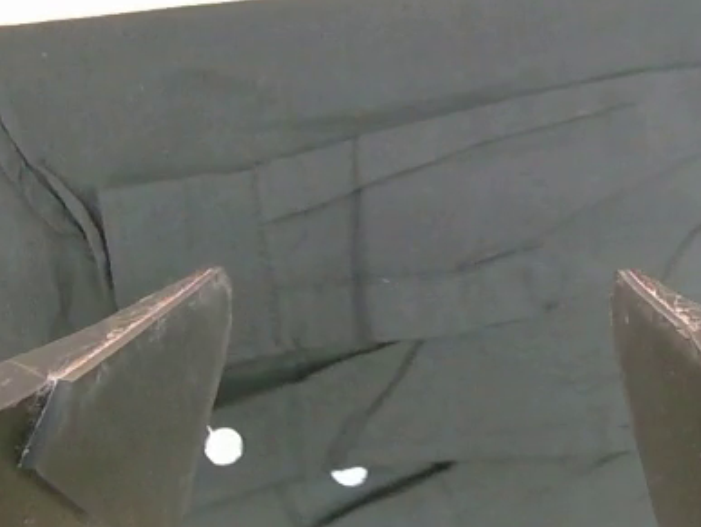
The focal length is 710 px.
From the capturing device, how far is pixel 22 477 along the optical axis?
8.5cm

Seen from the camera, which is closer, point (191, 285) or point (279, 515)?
point (191, 285)

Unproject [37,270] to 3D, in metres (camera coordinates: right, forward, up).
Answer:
(-0.109, 0.259, -0.002)

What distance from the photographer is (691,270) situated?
272mm

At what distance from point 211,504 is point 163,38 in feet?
0.555

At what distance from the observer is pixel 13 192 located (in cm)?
25.7

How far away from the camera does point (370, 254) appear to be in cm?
26.3

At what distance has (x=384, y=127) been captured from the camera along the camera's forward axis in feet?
0.865

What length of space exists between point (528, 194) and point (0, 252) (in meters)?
0.191

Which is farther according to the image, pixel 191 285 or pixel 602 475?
pixel 602 475

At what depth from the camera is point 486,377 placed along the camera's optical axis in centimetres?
26.9

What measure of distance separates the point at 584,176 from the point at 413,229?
7.2cm

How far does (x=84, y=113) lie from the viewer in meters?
0.257

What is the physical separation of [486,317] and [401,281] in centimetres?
3.6

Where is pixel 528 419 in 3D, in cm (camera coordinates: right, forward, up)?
(6.9, 27.3, -6.1)

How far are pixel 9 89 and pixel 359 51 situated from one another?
0.123 metres

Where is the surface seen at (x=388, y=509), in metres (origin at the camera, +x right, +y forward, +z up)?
(0.014, 0.269, -0.092)

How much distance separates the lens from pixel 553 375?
0.273m

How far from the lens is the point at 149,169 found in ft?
0.851

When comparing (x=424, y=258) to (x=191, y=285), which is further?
(x=424, y=258)

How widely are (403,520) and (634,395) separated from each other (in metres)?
0.161
